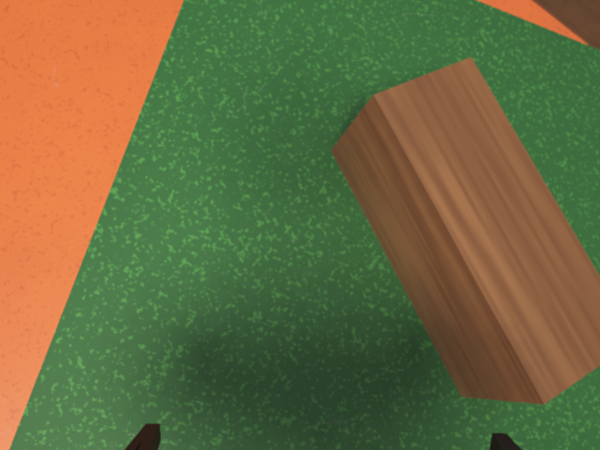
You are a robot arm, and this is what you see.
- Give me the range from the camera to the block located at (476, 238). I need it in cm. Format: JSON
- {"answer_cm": 21.0}
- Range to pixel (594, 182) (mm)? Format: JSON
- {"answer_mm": 306}
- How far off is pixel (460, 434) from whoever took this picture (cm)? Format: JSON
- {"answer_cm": 24.9}
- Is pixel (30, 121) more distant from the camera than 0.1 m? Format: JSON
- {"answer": true}
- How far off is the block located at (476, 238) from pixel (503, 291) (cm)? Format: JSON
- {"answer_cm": 2.3}
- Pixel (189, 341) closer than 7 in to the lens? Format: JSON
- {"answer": false}
